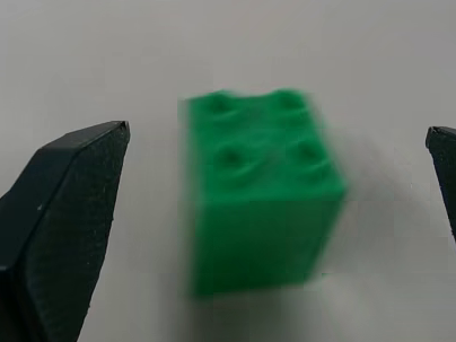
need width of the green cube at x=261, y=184 It's about 0.034 metres across.
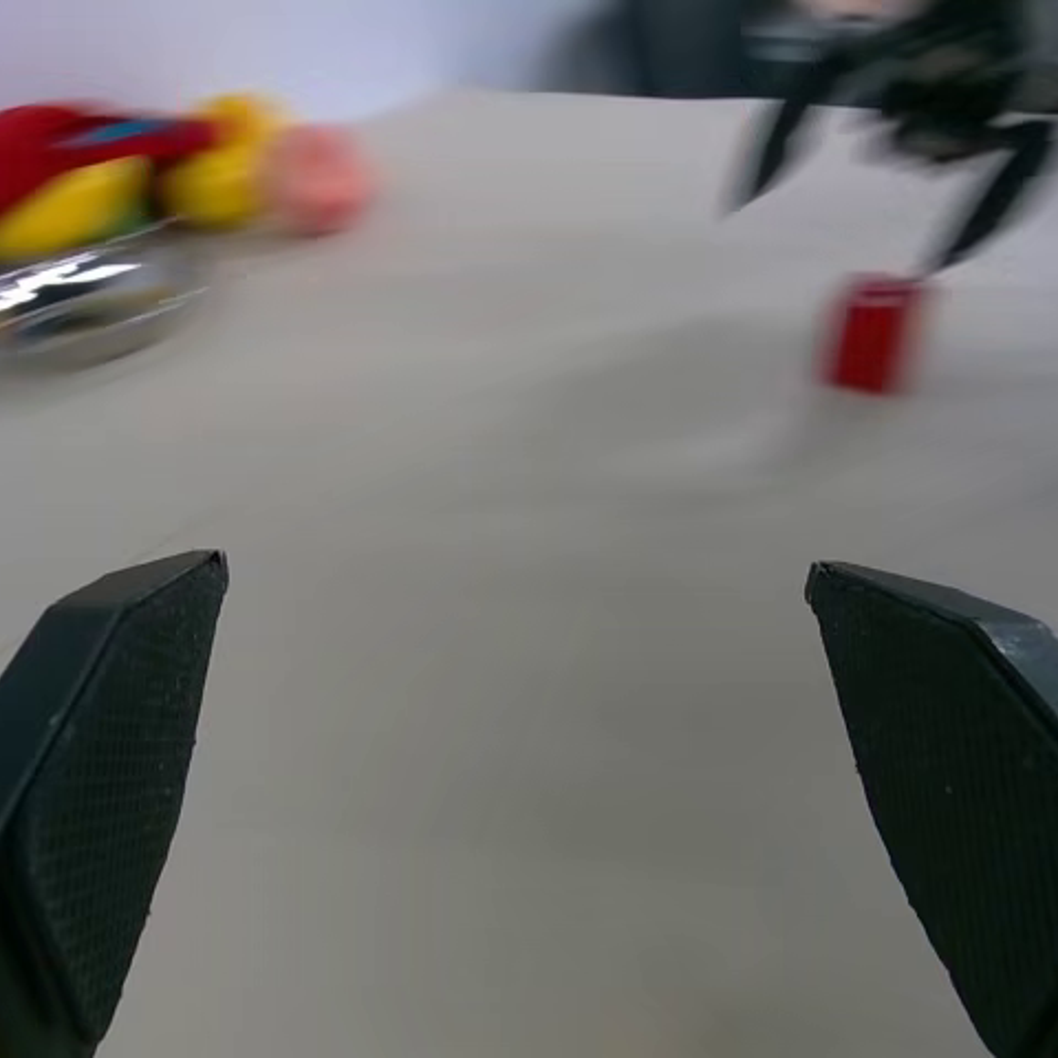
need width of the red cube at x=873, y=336 It's about 0.027 metres across.
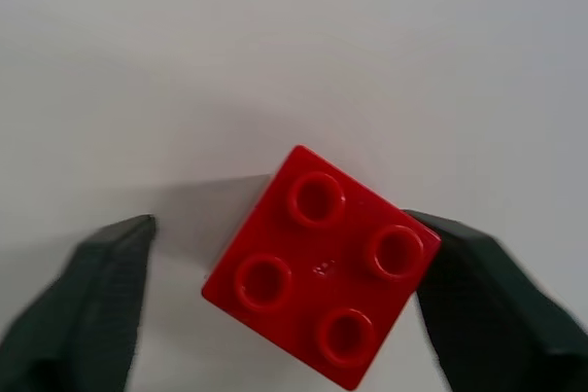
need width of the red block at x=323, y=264 It's about 0.038 metres across.
